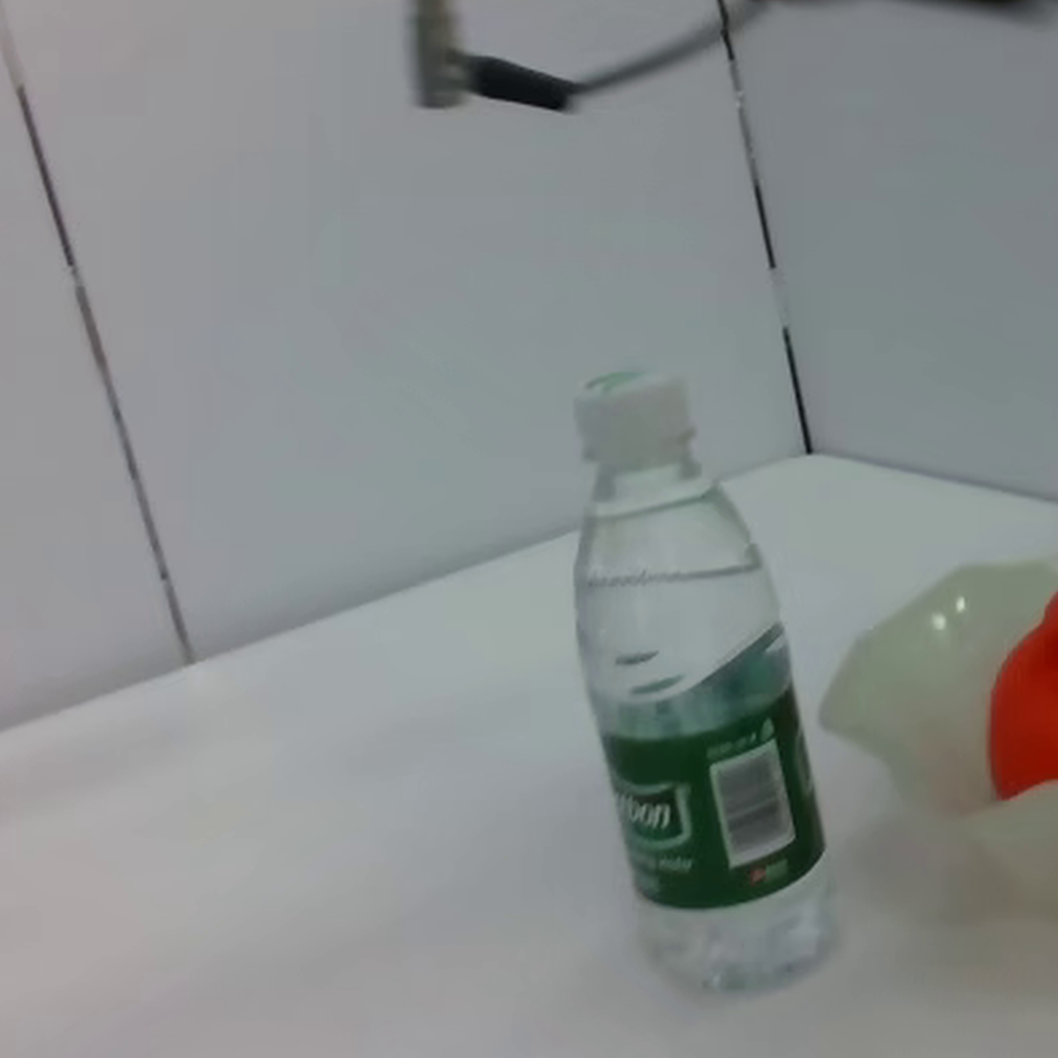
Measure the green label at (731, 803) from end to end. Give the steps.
Physical size ~ 5.5 cm
Opposite edges: (622, 828), (810, 786)
Size in pixels = sqrt((810 - 622)**2 + (828 - 786)**2) = 193 px
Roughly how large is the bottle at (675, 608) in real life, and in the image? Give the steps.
Physical size ~ 18.0 cm
Opposite edges: (628, 372), (751, 987)
Size in pixels = sqrt((751 - 628)**2 + (987 - 372)**2) = 627 px
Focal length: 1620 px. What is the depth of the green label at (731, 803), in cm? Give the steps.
Distance from the camera = focal length * physical size / size in pixels = 1620 * 5.5 / 193 = 46.2 cm
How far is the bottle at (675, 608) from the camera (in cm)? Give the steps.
Distance from the camera = focal length * physical size / size in pixels = 1620 * 18.0 / 627 = 46.5 cm
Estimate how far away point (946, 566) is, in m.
0.79
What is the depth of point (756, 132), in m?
1.00
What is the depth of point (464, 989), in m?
0.50
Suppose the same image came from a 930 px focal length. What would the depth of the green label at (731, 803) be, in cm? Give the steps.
Distance from the camera = focal length * physical size / size in pixels = 930 * 5.5 / 193 = 26.5 cm
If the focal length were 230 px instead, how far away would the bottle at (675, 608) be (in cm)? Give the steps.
Distance from the camera = focal length * physical size / size in pixels = 230 * 18.0 / 627 = 6.6 cm
